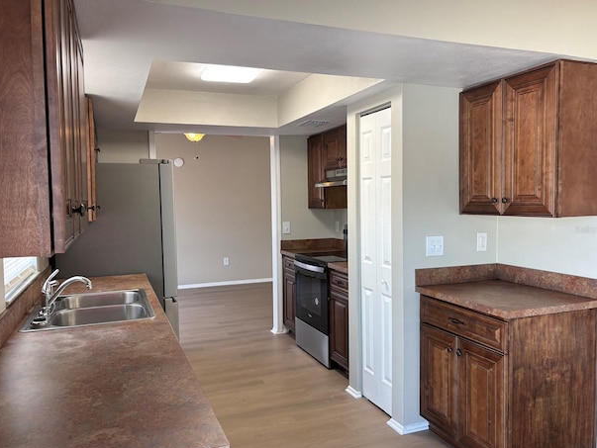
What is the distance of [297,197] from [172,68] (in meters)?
2.07

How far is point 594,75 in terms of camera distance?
2363 mm

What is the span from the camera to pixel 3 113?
41.2 inches

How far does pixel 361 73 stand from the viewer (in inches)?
97.7

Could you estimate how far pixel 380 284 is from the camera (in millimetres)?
3114

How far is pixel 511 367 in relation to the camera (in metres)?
2.20

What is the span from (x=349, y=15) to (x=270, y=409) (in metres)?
2.55

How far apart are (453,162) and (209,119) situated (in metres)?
2.25

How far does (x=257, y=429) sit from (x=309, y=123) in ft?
8.39

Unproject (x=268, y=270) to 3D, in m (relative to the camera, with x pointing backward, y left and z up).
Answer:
(-8.08, 0.52, -0.81)

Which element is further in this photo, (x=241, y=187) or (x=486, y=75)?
(x=241, y=187)

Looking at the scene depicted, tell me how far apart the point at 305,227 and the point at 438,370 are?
8.61 ft

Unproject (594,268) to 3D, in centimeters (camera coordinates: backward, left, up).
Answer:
(-241, -153, -23)

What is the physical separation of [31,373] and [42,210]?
2.59ft

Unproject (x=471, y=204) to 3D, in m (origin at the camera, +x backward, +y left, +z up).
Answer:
(-2.83, -1.05, 0.12)

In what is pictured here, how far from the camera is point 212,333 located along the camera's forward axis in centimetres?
502

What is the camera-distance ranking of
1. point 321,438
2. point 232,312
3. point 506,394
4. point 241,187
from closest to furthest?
point 506,394
point 321,438
point 232,312
point 241,187

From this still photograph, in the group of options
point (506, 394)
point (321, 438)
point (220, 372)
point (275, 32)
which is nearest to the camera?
point (275, 32)

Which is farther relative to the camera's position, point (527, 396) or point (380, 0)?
point (527, 396)

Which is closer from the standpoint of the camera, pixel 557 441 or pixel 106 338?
pixel 106 338

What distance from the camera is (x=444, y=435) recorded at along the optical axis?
267cm

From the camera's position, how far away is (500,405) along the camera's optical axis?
7.33ft

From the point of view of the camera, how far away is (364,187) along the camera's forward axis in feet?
10.8
